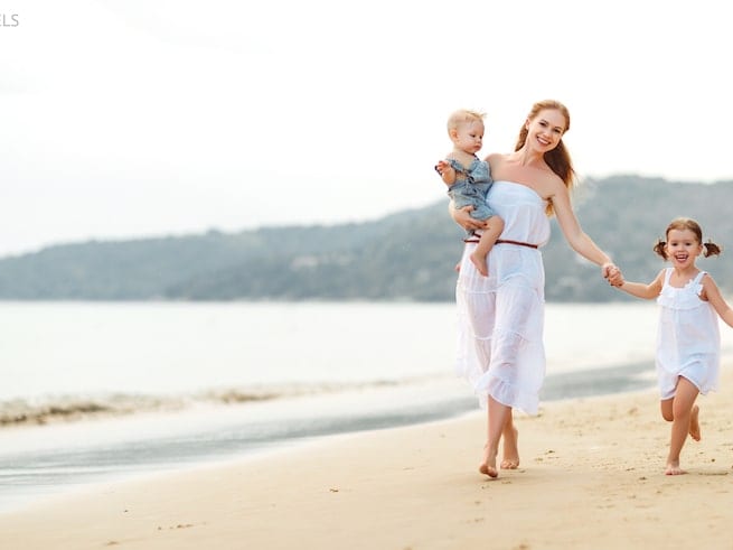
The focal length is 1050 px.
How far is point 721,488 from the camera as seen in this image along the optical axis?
16.9 feet

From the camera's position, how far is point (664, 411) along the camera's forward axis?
235 inches

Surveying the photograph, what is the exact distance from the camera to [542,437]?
8574 mm

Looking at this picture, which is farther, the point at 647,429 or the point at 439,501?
the point at 647,429

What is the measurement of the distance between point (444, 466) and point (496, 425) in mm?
1160

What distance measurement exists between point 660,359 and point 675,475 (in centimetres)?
67

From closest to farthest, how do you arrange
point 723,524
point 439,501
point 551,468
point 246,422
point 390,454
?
point 723,524, point 439,501, point 551,468, point 390,454, point 246,422

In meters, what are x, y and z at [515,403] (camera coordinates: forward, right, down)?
(5.99, 0.86, 0.74)

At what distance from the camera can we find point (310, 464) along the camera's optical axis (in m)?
7.85

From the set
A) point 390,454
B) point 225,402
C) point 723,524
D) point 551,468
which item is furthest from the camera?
point 225,402

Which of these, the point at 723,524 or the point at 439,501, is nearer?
the point at 723,524

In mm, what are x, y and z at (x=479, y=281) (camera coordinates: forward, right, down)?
(6129, 664, 39)

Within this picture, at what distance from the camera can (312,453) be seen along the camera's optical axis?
880 centimetres

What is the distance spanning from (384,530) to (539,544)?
820 millimetres

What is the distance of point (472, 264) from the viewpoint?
613 centimetres

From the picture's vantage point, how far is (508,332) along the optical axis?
597cm

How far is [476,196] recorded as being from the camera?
6040 millimetres

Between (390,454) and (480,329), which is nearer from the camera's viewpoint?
(480,329)

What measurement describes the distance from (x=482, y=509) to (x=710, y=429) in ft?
12.2

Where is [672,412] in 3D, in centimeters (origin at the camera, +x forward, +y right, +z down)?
(596, 175, 79)

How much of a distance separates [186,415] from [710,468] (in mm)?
9737

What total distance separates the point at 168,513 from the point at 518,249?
246 centimetres

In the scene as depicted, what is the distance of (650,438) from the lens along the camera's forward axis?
7.93 m
